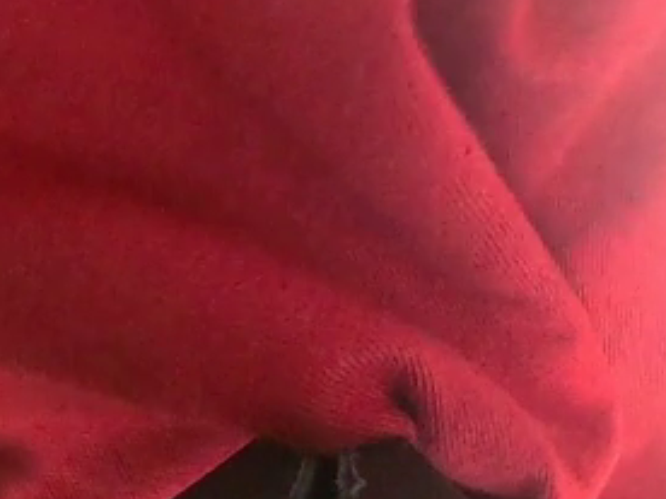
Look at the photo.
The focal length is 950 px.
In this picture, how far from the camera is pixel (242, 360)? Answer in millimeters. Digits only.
115
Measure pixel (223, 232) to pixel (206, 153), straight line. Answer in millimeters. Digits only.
10
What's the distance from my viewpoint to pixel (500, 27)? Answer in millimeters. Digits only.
106
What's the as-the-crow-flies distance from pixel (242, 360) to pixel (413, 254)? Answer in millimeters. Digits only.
24
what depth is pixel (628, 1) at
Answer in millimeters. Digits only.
108
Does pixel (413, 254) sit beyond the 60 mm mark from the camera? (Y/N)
Y
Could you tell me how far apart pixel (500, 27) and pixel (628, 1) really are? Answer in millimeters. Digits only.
16
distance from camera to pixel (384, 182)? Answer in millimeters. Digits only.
109
